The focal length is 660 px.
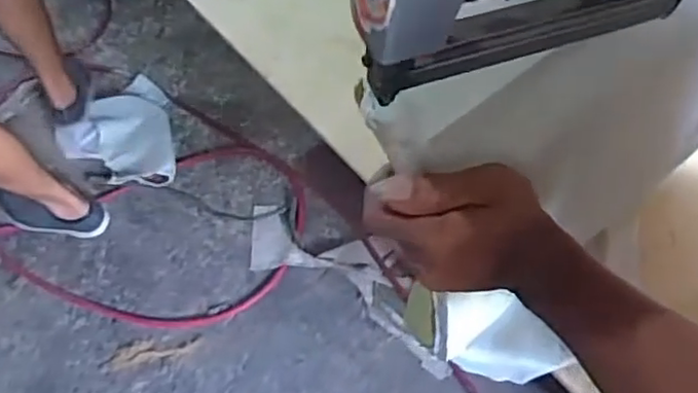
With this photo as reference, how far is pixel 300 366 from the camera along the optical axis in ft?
4.34

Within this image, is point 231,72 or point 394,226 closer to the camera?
point 394,226

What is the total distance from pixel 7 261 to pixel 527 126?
1380 mm

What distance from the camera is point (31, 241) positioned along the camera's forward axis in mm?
1516

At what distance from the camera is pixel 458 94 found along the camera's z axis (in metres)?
0.40

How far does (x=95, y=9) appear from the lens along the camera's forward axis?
6.284ft

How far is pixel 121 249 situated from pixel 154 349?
10.28 inches

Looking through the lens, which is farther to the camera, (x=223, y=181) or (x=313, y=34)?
(x=223, y=181)

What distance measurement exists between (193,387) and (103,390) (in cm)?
17.8

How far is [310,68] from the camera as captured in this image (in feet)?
3.41

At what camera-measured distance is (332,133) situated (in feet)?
3.15

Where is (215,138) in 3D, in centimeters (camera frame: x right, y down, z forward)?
(-32.7, -14.4, 163.2)

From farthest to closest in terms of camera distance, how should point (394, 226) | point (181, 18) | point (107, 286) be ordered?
point (181, 18), point (107, 286), point (394, 226)

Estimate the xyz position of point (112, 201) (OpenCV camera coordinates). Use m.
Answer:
(-0.543, 0.010, 1.545)

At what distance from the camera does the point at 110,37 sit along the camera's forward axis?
187.1 centimetres

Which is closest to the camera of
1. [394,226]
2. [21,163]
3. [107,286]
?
[394,226]

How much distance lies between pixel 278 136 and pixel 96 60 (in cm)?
57.7

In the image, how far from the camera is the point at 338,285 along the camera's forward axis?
1402mm

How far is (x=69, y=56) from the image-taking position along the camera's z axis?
71.49 inches

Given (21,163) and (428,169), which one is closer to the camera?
(428,169)

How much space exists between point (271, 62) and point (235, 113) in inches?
26.18

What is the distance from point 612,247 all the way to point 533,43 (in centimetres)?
47.0

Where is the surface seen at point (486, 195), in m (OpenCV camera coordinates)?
(0.084, 0.000, 0.393)
